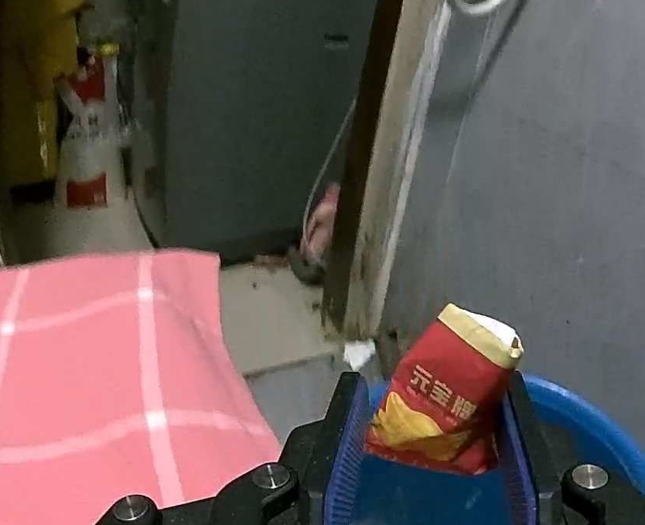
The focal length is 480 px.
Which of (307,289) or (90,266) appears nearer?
(90,266)

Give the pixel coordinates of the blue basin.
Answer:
(586, 440)

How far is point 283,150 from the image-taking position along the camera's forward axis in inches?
45.00

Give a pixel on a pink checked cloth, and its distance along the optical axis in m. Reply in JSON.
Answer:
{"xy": [37, 363], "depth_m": 0.245}

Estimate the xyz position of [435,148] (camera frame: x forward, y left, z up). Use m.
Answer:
(0.850, -0.206, 0.214)

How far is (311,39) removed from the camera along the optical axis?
1.025 m

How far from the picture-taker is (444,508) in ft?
1.557

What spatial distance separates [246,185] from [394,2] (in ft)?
1.867

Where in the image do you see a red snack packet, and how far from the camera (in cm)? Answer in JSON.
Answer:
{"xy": [447, 402], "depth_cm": 10.4}

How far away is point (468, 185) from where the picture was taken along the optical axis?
84.5 centimetres

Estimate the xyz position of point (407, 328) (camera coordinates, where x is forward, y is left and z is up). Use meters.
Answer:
(1.056, -0.192, -0.150)

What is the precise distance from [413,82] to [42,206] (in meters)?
1.303

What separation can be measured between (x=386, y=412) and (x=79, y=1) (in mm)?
1595

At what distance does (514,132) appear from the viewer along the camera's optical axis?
728mm

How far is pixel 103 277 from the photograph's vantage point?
316 millimetres

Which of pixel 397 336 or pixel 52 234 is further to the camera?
pixel 52 234

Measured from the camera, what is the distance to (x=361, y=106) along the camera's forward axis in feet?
2.883

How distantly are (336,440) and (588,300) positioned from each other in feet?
2.214

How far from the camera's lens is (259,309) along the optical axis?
44.85 inches
